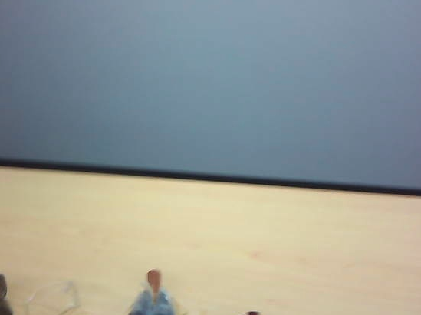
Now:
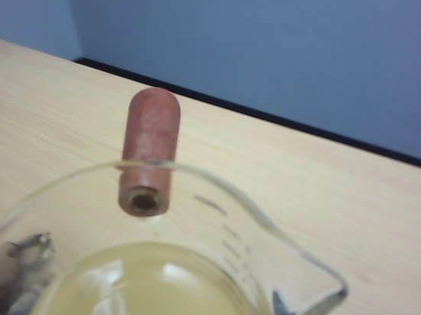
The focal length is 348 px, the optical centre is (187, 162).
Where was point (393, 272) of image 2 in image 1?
[208, 241]
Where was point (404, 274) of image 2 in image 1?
[214, 241]
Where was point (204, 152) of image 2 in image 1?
[97, 206]
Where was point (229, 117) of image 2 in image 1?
[112, 180]
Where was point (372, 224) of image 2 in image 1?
[199, 221]
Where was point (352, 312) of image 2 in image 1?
[187, 266]
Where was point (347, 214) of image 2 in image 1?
[186, 219]
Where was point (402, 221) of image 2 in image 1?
[214, 214]
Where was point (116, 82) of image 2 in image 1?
[24, 173]
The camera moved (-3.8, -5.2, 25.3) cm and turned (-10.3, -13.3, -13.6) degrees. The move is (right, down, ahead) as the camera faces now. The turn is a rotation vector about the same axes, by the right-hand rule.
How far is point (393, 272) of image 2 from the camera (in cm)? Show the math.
Match in image 1: (208, 241)
Lens distortion: small
With the camera's turn undone = (208, 241) rotated by (10.3, 13.3, 13.6) degrees = (277, 191)
Shift in x = 277 − 393 = -116 px
Pixels from centre = 277 − 187 = 90 px
Depth = (focal length × move right − pixels from centre × move ahead) ÷ shift = (348 × (-3.8) − 90 × 25.3) ÷ (-116) = (-1322.4 − 2277) ÷ (-116) = -3599.4 ÷ (-116) = 31.0 cm
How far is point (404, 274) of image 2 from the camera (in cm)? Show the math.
Match in image 1: (214, 241)
Lens distortion: small
With the camera's turn undone = (214, 241) rotated by (10.3, 13.3, 13.6) degrees = (283, 193)
Shift in x = 283 − 404 = -121 px
Pixels from centre = 283 − 187 = 96 px
Depth = (focal length × move right − pixels from centre × move ahead) ÷ shift = (348 × (-3.8) − 96 × 25.3) ÷ (-121) = (-1322.4 − 2428.8) ÷ (-121) = -3751.2 ÷ (-121) = 31.0 cm
